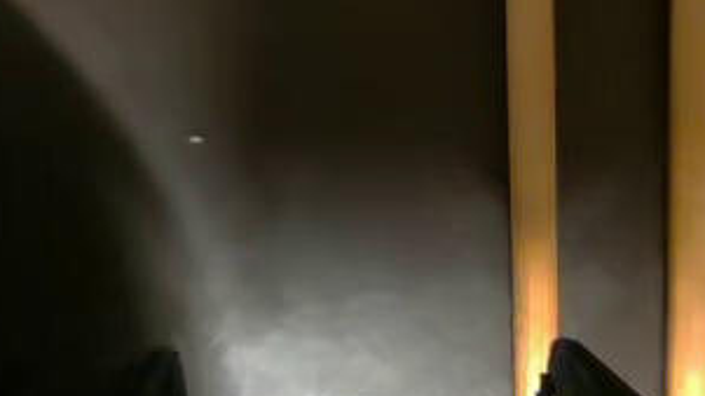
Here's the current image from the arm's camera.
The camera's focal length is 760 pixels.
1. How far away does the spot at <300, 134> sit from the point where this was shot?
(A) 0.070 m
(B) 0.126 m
(B) 0.126 m
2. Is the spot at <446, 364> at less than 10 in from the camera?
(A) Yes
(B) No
(A) Yes
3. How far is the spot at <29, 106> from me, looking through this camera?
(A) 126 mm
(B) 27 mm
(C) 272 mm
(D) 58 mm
(A) 126 mm
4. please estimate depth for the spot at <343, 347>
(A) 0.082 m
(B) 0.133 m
(B) 0.133 m
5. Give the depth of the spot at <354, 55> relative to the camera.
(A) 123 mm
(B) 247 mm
(A) 123 mm
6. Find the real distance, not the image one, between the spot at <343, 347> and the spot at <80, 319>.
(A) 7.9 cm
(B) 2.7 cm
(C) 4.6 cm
(C) 4.6 cm
